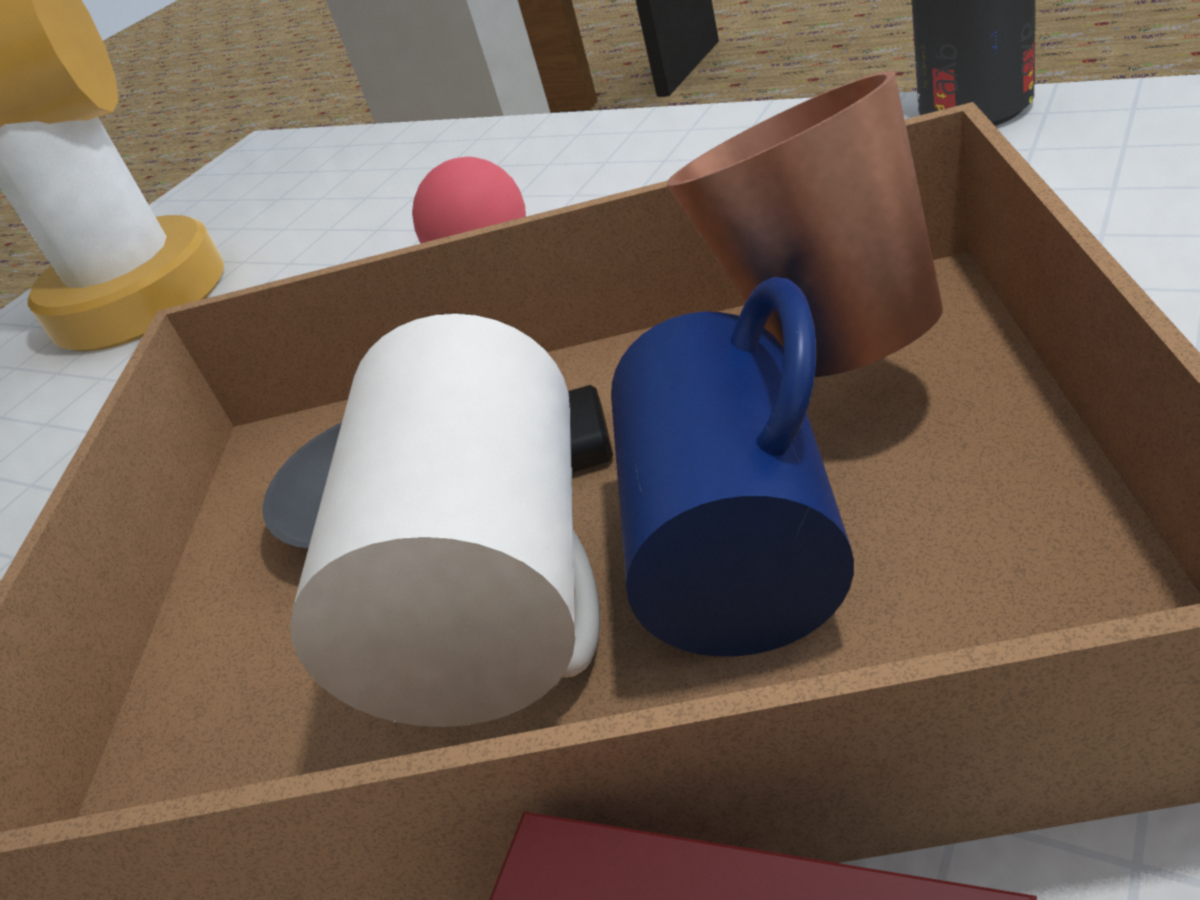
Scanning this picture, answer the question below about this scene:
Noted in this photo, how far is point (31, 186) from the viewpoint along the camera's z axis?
62.5 cm

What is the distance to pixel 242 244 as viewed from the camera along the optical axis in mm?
751

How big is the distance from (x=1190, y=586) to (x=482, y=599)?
0.223m

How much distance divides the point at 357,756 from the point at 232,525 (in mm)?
167

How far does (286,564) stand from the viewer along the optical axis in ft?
1.470

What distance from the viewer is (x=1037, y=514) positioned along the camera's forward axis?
0.363 metres

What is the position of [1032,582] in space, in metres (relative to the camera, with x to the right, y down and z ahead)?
(0.144, 0.044, 0.341)

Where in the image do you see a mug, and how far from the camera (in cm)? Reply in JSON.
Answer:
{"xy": [448, 532], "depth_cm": 26.9}

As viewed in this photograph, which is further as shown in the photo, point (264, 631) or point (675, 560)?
point (264, 631)

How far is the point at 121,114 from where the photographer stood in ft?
12.457

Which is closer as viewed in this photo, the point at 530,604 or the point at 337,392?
the point at 530,604

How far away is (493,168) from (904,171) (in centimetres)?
28.8

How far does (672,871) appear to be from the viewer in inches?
9.30

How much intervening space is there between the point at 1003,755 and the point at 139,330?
1.935 feet

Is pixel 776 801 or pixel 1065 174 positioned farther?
pixel 1065 174

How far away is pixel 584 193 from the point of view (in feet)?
2.198

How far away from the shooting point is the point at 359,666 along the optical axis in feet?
0.974

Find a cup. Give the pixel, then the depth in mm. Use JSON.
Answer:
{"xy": [824, 219], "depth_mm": 353}

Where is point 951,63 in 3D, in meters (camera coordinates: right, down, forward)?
(0.197, -0.217, 0.576)
